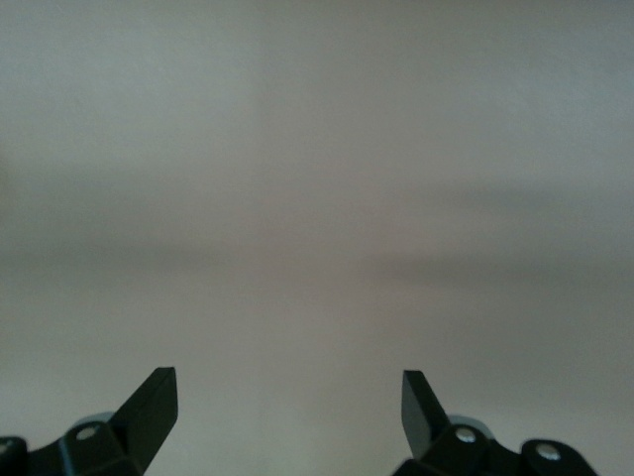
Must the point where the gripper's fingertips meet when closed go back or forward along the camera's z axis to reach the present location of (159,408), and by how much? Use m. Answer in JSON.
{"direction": "back", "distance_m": 0.030}

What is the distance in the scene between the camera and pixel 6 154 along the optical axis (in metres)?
0.484

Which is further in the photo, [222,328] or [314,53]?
[222,328]

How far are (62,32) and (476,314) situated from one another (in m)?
0.619

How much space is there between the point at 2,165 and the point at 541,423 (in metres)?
0.834

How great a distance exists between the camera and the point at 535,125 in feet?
1.452

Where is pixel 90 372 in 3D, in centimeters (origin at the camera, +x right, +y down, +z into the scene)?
(-35.2, 20.4, 58.4)

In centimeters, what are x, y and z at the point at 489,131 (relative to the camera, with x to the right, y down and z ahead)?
(20.0, -12.7, 44.7)

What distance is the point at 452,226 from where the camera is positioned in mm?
484

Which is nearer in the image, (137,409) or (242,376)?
(137,409)

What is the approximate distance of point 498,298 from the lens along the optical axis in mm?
512

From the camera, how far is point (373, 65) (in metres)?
0.431

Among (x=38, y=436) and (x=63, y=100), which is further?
(x=38, y=436)

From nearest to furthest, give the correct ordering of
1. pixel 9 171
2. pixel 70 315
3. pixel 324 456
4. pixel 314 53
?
1. pixel 314 53
2. pixel 9 171
3. pixel 70 315
4. pixel 324 456

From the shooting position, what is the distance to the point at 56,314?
555mm

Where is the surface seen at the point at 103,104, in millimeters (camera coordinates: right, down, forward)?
(-261, -163, 460)

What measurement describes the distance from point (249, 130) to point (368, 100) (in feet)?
0.474

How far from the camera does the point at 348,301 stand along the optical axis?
20.65 inches

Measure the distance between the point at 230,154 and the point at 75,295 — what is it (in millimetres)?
311

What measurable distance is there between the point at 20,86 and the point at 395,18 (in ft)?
1.475

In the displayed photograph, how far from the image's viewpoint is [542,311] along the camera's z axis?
0.514m

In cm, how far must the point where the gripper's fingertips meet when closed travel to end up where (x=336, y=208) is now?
33.6

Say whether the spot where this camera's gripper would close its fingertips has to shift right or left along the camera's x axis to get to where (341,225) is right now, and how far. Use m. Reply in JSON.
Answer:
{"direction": "right", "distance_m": 0.039}

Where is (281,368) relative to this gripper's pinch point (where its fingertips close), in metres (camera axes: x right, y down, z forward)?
(-0.045, 0.130, 0.400)

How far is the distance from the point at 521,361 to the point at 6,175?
2.428ft

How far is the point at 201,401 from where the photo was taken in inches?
23.24

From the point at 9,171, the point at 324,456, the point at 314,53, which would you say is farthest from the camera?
the point at 324,456
